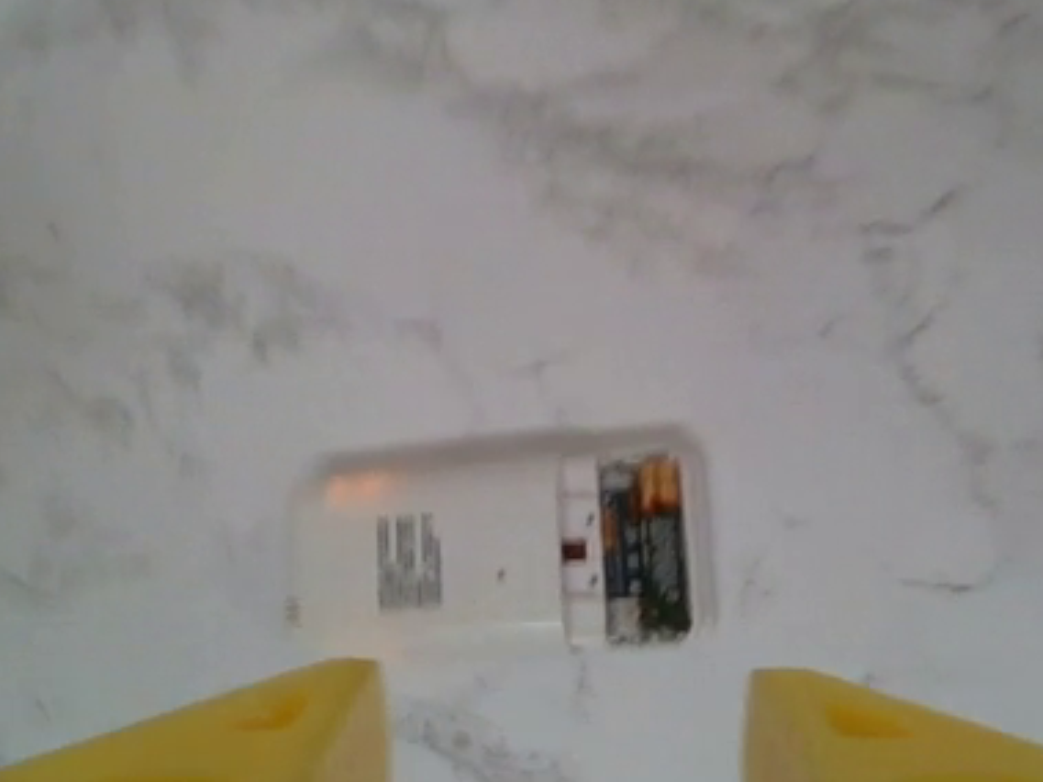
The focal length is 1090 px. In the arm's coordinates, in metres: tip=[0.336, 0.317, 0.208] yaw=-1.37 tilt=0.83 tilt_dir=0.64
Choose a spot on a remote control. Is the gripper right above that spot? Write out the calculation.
Remote control: at (438, 554)
Going straight down, the gripper lands at: (909, 667)
Error right in the image ≈ -0.122 m
Error up in the image ≈ 0.029 m
Image right, in the arm's axes = (cos(yaw), sin(yaw)) = (cos(-1.37), sin(-1.37)) = (0.199, -0.980)
Image up, in the arm's axes = (-sin(yaw), cos(yaw)) = (0.980, 0.199)
Move = error right × image right + error up × image up = -0.122 × (0.199, -0.980) + 0.029 × (0.980, 0.199) = (0.004, 0.125) m
New position = tip + move = (0.336, 0.317) + (0.004, 0.125) = (0.340, 0.442) m
Length of the move = √(0.004² + 0.125²) = 0.125 m
Lined up (within 0.02 m)? 0.125 ≥ 0.02, so no
